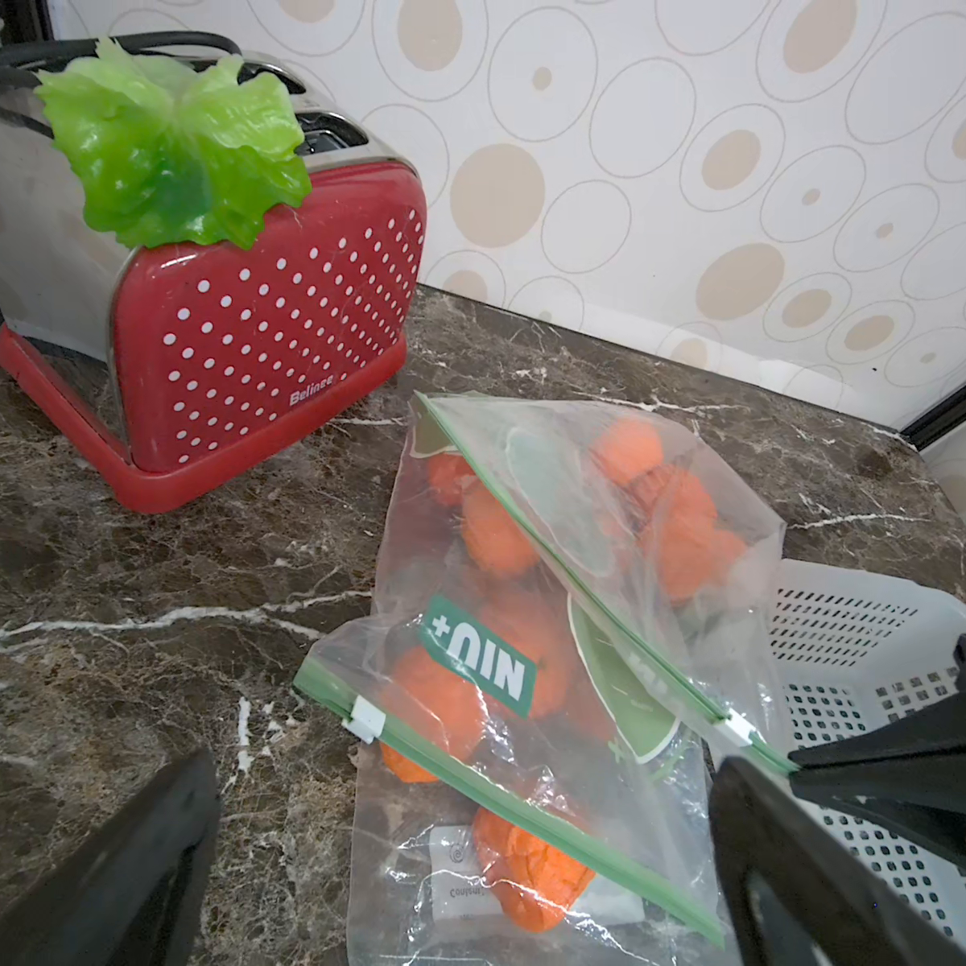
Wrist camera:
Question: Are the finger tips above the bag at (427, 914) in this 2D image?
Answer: Yes.

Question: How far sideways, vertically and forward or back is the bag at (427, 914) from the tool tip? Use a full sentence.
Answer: To bring the fingertips to the bag at (427, 914), the gripper must move 1.6 centimetres left, 25.1 centimetres down and 10.5 centimetres forward.

